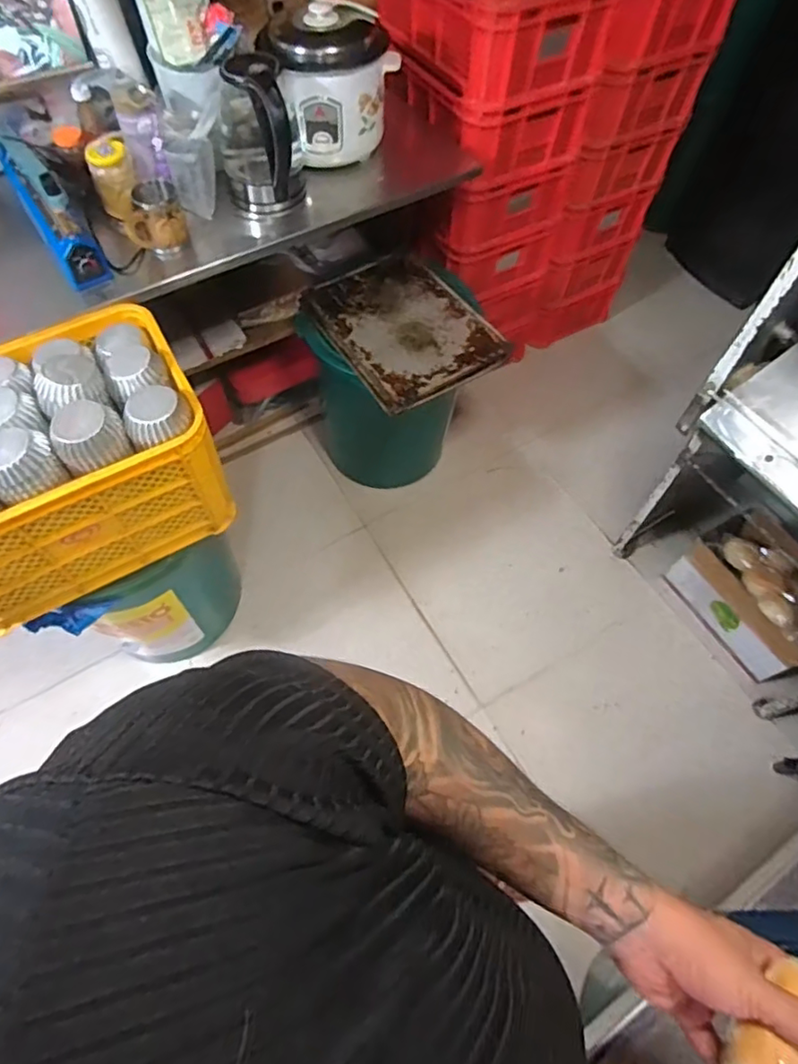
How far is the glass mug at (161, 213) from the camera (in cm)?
112.0
